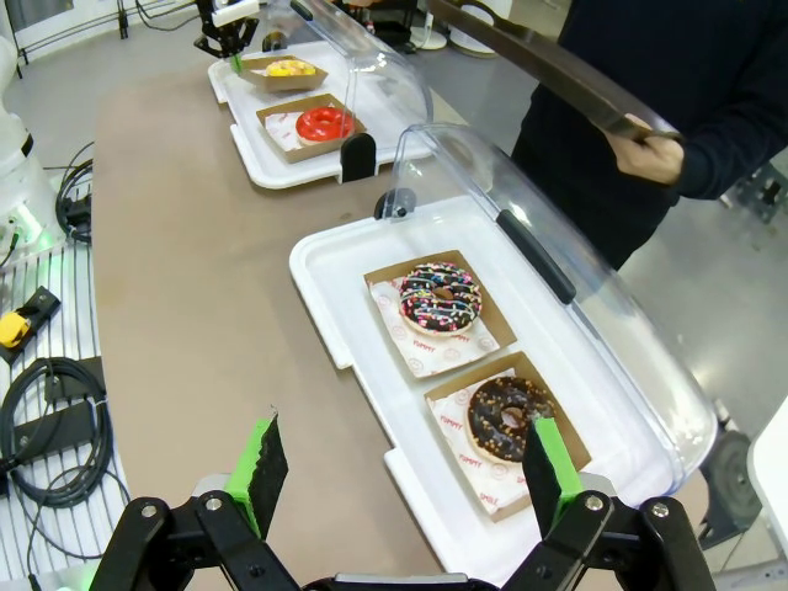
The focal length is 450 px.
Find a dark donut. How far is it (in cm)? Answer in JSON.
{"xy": [518, 397], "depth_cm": 44.1}
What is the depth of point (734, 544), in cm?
110.5
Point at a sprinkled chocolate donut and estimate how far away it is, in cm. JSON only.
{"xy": [438, 292], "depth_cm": 49.6}
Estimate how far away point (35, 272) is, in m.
0.643
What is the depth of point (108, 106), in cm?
72.2
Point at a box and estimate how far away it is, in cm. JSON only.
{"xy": [483, 474], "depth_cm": 41.8}
